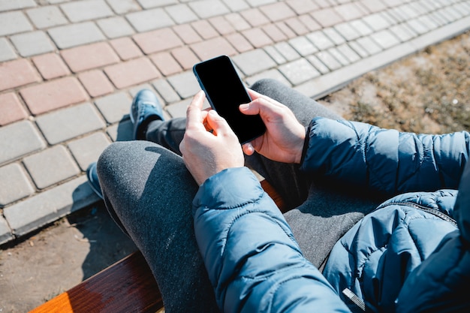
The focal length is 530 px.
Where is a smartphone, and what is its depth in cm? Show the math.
Position in the image: (228, 96)
Endpoints: (206, 60), (254, 138)
Apparent span = sqrt((254 - 206)^2 + (138 - 60)^2) = 92 px
Actual span: about 14.4 cm
Distance = focal length * actual span / apparent span = 530 * 14.4 / 92 = 83.0 cm
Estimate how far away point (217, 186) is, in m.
0.676
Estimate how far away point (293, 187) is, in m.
0.877
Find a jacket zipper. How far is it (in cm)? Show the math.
Position in the image: (423, 209)
Endpoints: (379, 206), (456, 222)
Apparent span = sqrt((456 - 379)^2 + (222 - 206)^2) = 79 px
Actual span: about 9.7 cm
Distance = focal length * actual span / apparent span = 530 * 9.7 / 79 = 65.1 cm
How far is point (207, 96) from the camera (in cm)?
82.5
